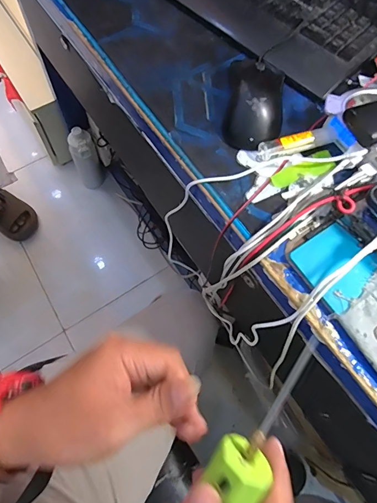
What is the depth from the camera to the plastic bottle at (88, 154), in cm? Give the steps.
Edge pixels: (74, 127), (97, 188)
Actual size across the view ≈ 21.5 cm
Size in the image = √((97 - 74)² + (188 - 127)²) = 65 px
Focal length ≈ 360 px
Depth = focal length · actual size / size in the image = 360 · 21.5 / 65 = 119.1 cm
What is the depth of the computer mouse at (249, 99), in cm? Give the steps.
Edge pixels: (258, 61), (248, 150)
Actual size across the view ≈ 10.6 cm
Size in the image = √((258 - 248)² + (150 - 61)²) = 90 px
Depth = focal length · actual size / size in the image = 360 · 10.6 / 90 = 42.4 cm
